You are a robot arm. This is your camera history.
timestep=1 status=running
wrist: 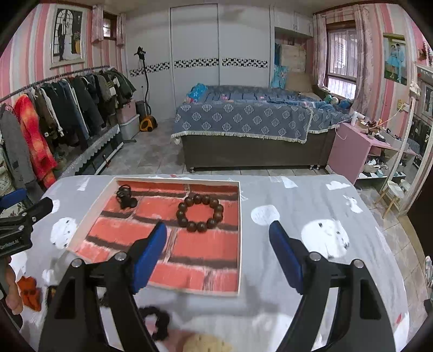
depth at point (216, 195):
38 cm.
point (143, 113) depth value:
284 cm.
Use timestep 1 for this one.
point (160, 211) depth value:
34 cm.
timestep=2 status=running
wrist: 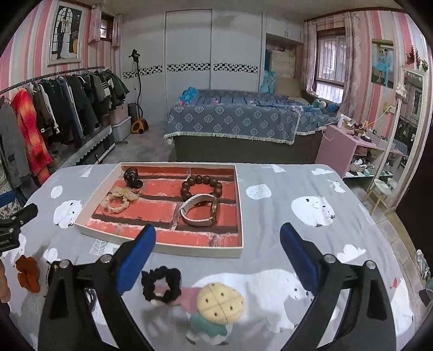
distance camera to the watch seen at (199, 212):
33 cm.
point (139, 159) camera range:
203 cm.
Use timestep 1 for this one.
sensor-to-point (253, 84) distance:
291 cm.
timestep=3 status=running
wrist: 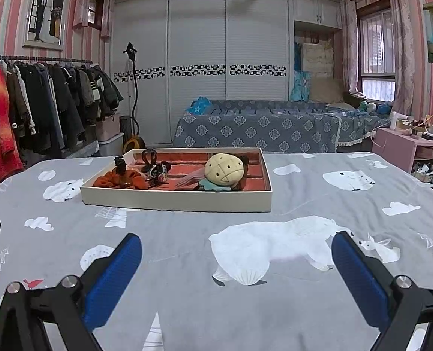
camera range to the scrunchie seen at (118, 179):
40 cm.
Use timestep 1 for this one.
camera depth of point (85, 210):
33 cm.
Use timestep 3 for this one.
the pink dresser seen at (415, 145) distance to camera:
119 cm.
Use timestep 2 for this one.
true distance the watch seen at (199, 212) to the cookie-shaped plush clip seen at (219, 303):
20 cm.
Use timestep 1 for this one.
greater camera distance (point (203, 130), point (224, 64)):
Point (224, 64).
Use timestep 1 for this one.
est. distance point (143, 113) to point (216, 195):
312 cm.
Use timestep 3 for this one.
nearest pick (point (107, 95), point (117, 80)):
Point (107, 95).
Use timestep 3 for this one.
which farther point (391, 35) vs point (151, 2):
Point (151, 2).
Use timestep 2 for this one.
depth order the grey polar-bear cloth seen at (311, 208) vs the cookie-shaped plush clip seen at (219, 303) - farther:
The grey polar-bear cloth.
